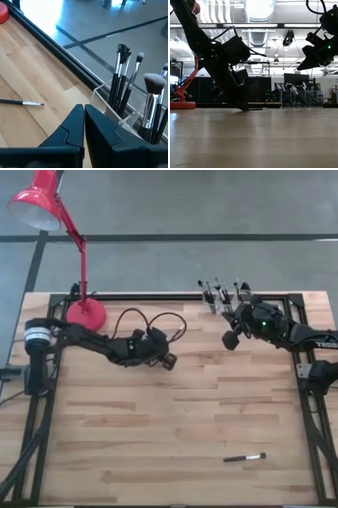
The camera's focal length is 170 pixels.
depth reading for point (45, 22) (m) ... 2.31
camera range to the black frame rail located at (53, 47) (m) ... 0.40
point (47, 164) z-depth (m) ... 0.03
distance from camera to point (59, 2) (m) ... 2.92
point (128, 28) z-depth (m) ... 2.66
